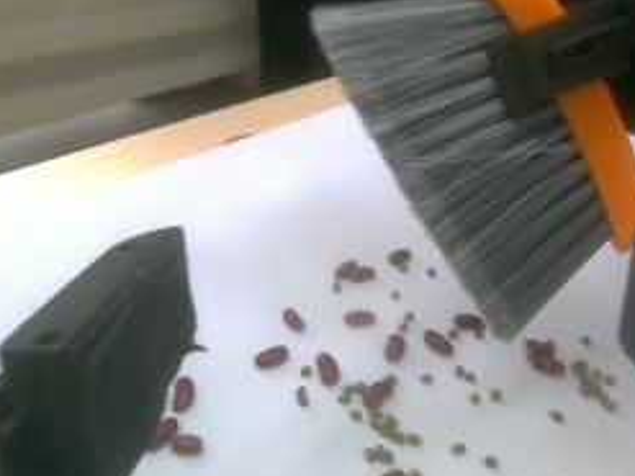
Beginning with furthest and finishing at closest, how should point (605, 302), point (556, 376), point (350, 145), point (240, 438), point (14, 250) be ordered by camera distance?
point (350, 145), point (14, 250), point (605, 302), point (556, 376), point (240, 438)

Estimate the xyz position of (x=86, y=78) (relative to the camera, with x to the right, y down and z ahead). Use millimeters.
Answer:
(-578, -401, 1425)

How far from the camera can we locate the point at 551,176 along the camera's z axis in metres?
0.193

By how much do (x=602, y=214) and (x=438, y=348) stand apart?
0.341ft

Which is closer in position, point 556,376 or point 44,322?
point 44,322

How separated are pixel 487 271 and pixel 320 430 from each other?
0.318 ft

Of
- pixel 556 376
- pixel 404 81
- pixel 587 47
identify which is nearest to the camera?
pixel 587 47

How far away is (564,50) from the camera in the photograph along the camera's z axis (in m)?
0.165

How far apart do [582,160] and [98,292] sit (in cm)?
17.1

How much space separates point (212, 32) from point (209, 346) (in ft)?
4.756

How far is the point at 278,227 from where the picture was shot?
35.4cm

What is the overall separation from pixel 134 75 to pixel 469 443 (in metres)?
1.468

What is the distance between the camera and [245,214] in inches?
14.40

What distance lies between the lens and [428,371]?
10.25 inches

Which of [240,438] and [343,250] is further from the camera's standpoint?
[343,250]

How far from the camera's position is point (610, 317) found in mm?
289

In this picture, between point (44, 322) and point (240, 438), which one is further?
point (240, 438)

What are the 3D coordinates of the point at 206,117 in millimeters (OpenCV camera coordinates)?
(-105, -116, 538)

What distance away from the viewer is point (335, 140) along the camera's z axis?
457 mm

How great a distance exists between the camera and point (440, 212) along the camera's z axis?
0.195 m

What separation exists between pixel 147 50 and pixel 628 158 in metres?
1.482

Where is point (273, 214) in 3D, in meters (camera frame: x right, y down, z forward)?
(-0.028, -0.015, 0.366)

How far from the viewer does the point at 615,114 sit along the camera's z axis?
0.178m
